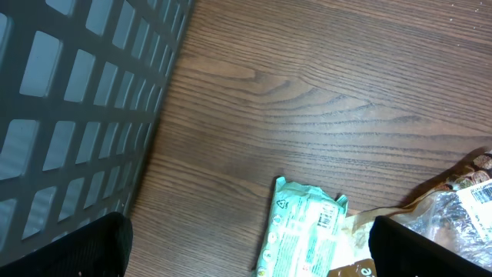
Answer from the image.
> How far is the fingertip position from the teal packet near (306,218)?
180 mm, roughly.
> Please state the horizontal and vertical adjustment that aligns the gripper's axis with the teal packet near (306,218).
It's 62 mm right and 114 mm down.
